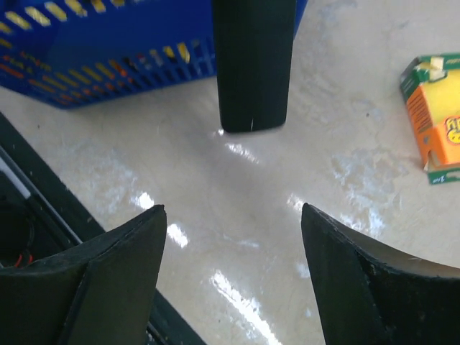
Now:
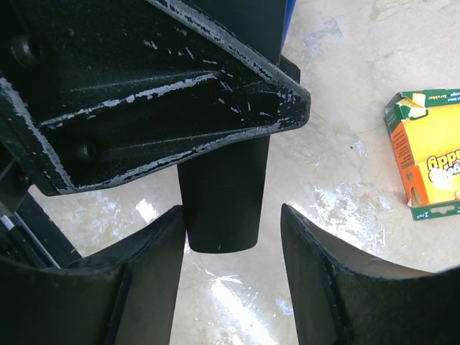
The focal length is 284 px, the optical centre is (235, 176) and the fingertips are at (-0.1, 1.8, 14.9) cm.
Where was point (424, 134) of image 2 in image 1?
[442, 97]
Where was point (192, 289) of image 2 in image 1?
[211, 253]
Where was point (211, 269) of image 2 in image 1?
[230, 234]
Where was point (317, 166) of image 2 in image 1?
[334, 133]
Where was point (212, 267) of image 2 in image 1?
[230, 232]
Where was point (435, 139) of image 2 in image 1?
[453, 101]
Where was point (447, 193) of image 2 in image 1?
out of view
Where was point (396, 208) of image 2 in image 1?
[412, 173]
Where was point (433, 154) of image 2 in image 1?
[452, 116]
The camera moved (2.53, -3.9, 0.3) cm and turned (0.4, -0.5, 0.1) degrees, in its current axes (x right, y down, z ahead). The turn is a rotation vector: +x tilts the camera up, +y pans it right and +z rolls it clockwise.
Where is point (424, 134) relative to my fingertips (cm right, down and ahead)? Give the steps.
In image 1: (442, 97)
Lens distortion: small
Without the rotation = (442, 97) rotated by (-0.4, 0.5, -0.1) degrees = (445, 98)
Disparity in y = 98 - 134 = -36 px
Pixels from centre = 98 - 176 = -78 px
Depth = (focal length × move down - pixels from centre × move ahead) / disparity = (284 × (-3.9) - (-78) × 0.3) / (-36) = (-1107.6 - (-23.4)) / (-36) = -1084.2 / (-36) = 30.1 cm
Right of the camera ≈ 20.3 cm
Down from the camera ≈ -4.6 cm
Offset = (right, down, depth) - fingertips = (20.3, -4.6, 30.1) - (-0.1, 1.8, 14.9) = (20.4, -6.4, 15.2) cm
Between the fingers? no
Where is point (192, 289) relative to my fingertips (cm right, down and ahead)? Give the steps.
In image 1: (211, 253)
Lens distortion: small
Without the rotation = (211, 253) rotated by (-0.4, 0.5, -0.1) degrees = (214, 255)
Disparity in y = 255 - 289 = -34 px
Pixels from centre = 255 - 176 = 79 px
Depth = (focal length × move down - pixels from centre × move ahead) / disparity = (284 × (-3.9) - 79 × 0.3) / (-34) = (-1107.6 - 23.7) / (-34) = -1131.3 / (-34) = 33.3 cm
Right of the camera = (x - centre x) × depth / focal length = (192 - 235) × 33.3 / 284 = -5.0 cm
Down from the camera = (y - centre y) × depth / focal length = (289 - 176) × 33.3 / 284 = 13.2 cm
Offset = (right, down, depth) - fingertips = (-5.0, 13.2, 33.3) - (-0.1, 1.8, 14.9) = (-4.9, 11.4, 18.4) cm
Between the fingers? no
